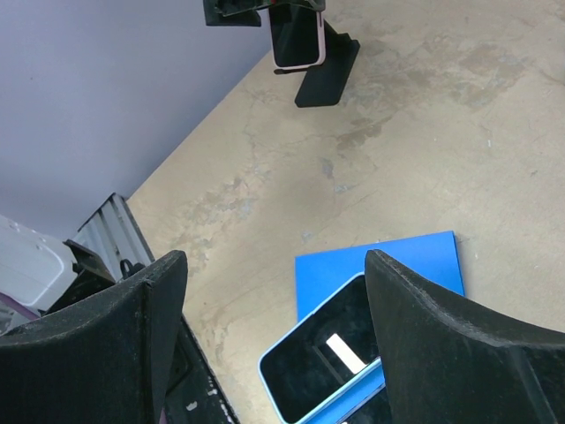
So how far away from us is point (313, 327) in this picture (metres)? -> Close to 0.367m.
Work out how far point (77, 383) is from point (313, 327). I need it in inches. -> Looks like 12.5in.
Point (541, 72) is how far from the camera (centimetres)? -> 39.4cm.
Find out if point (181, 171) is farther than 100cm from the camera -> no
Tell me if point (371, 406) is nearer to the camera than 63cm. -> yes
